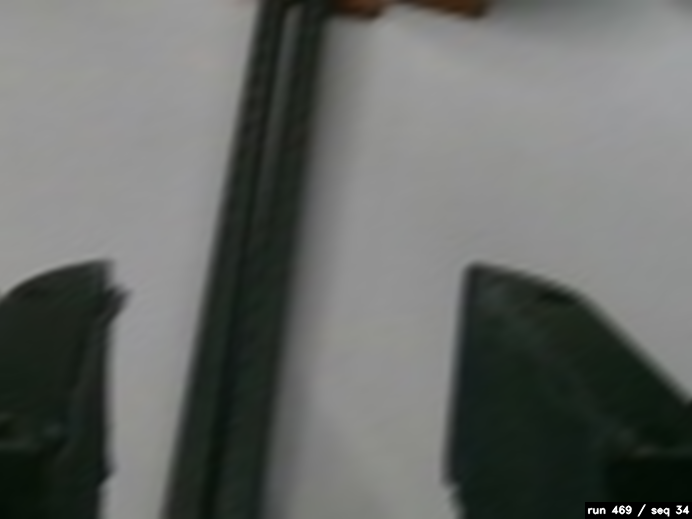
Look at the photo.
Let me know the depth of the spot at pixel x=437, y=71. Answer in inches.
Roughly 7.6 inches from the viewpoint.

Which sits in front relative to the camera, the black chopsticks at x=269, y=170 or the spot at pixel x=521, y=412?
That's the spot at pixel x=521, y=412.

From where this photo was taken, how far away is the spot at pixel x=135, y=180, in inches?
Depth: 7.2 inches.

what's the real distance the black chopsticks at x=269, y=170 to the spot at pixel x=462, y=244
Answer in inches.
Close to 1.3 inches.

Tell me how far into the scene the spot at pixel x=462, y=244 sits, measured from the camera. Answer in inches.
Approximately 6.8 inches.

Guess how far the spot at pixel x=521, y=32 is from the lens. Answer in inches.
I'd estimate 7.8 inches.

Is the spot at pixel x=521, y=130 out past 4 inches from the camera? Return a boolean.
True

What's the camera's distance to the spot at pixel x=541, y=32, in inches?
Roughly 7.8 inches from the viewpoint.

